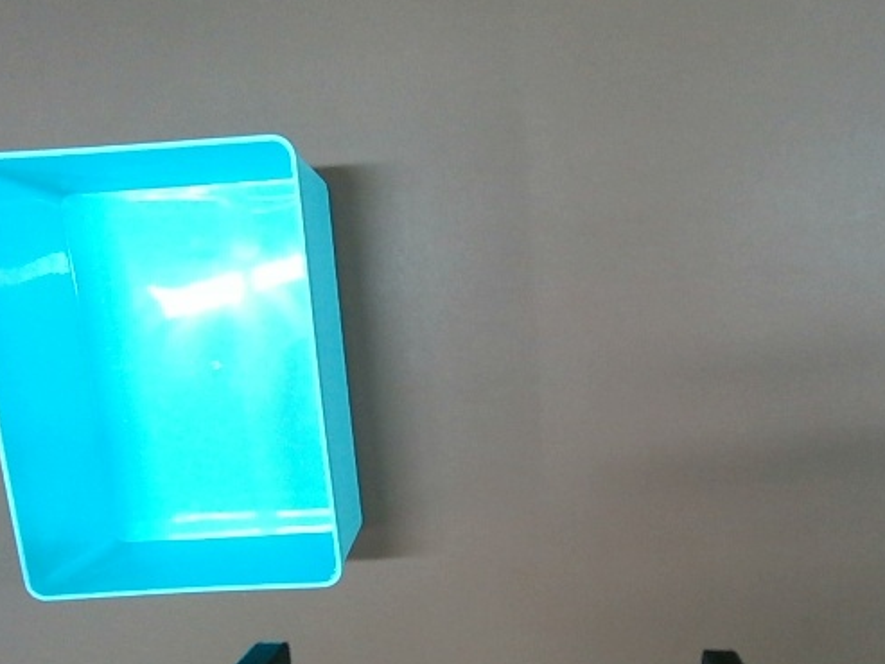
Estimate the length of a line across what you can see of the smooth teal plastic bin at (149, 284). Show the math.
True span ≈ 32.2 cm
Edge pixels: (135, 146), (181, 591)
Span in pixels = √((181 - 135)² + (591 - 146)²) = 447 px
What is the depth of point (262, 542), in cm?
59.8
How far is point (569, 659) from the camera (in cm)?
63.6
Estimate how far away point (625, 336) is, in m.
0.584
